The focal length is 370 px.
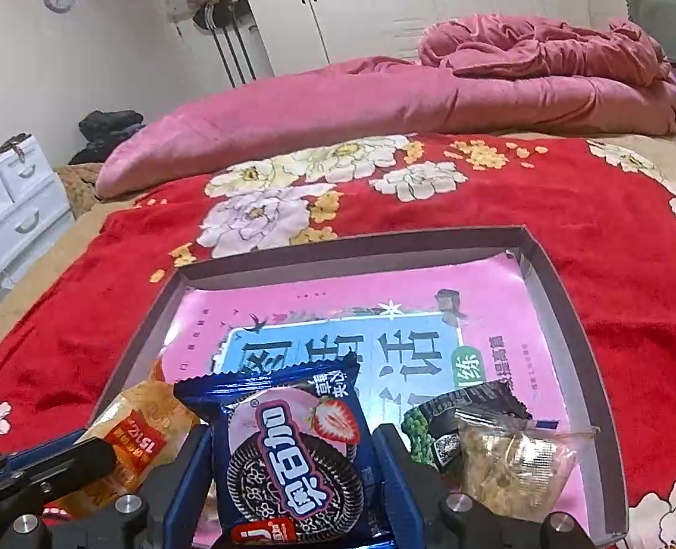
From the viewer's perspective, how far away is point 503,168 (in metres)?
0.40

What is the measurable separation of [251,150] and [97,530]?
2.003 feet

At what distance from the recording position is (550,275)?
21.8 centimetres

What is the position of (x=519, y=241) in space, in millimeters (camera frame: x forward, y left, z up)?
(259, -141, 31)

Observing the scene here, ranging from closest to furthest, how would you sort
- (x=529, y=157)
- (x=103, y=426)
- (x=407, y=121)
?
(x=103, y=426) → (x=529, y=157) → (x=407, y=121)

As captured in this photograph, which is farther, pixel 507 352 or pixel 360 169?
pixel 360 169

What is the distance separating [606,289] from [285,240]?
29.5 centimetres

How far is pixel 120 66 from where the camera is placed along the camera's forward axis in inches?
80.85

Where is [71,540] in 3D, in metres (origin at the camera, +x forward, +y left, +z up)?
(0.048, 0.059, -0.057)

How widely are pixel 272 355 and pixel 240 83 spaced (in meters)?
3.35

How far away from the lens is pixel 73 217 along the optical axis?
134.9 centimetres

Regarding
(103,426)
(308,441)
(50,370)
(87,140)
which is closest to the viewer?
(308,441)

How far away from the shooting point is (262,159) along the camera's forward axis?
1.947 feet

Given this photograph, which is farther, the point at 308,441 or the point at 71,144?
the point at 71,144

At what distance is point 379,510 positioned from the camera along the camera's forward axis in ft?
0.31

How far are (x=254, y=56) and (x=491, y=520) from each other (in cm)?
343.7

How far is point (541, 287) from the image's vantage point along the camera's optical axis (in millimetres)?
230

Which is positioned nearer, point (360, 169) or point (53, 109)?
point (360, 169)

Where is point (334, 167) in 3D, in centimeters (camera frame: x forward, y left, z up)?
(48.1, 0.3, 14.5)

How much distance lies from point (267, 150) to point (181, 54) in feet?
10.21

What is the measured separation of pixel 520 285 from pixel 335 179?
0.28 metres

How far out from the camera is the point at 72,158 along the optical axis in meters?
1.66

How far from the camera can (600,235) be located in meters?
0.26
